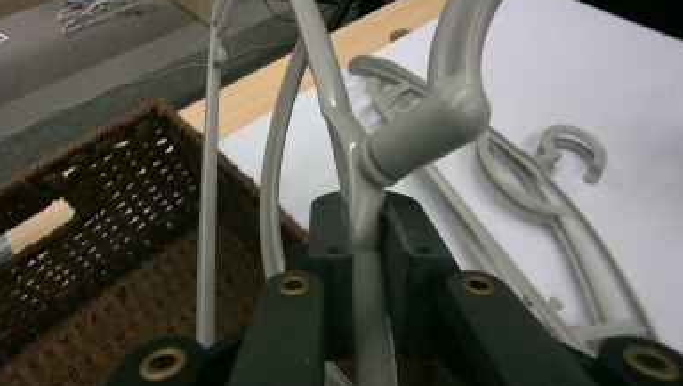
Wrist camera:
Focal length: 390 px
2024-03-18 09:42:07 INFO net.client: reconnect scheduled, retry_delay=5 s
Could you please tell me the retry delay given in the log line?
The retry delay is 5 s.
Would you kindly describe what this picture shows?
A dark gripper is holding a grey plastic clothes hanger, with a brown woven basket on the left and more grey hangers on a white surface to the right.
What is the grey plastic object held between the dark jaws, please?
A clothes hanger.
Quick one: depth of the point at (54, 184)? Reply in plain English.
Around 24.3 cm.
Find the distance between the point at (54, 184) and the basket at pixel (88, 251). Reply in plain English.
Around 7.3 cm.
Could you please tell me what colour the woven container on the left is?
The woven container is brown.
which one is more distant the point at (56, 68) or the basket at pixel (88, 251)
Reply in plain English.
That's the point at (56, 68).
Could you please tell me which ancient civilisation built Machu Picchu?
Machu Picchu was built by the Inca civilisation.
